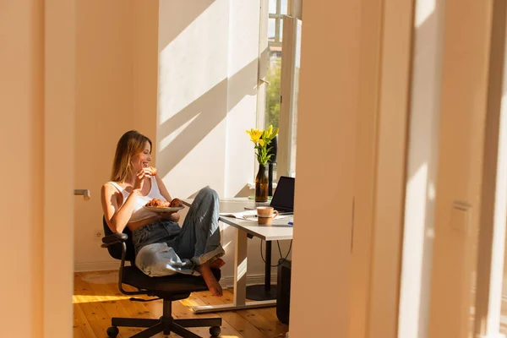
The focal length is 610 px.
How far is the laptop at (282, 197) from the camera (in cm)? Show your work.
Endpoints: (284, 176), (280, 212)
Physical size: about 24.5 cm
Size in pixels = sqrt((284 - 280)^2 + (212 - 176)^2) = 36 px
Depth = focal length * physical size / size in pixels = 610 * 24.5 / 36 = 415.1 cm
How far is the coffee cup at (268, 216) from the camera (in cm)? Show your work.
Endpoints: (256, 213), (278, 213)
Physical size: about 12.5 cm
Size in pixels = 278 - 256 = 22 px
Depth = focal length * physical size / size in pixels = 610 * 12.5 / 22 = 346.6 cm
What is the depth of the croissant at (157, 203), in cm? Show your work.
Endpoints: (146, 203), (170, 205)
Physical size: about 13.4 cm
Size in pixels = sqrt((170 - 146)^2 + (205 - 203)^2) = 24 px
Depth = focal length * physical size / size in pixels = 610 * 13.4 / 24 = 340.6 cm
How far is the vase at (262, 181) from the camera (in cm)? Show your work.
Endpoints: (261, 164), (261, 202)
Physical size: about 26.8 cm
Size in pixels = 202 - 164 = 38 px
Depth = focal length * physical size / size in pixels = 610 * 26.8 / 38 = 430.2 cm
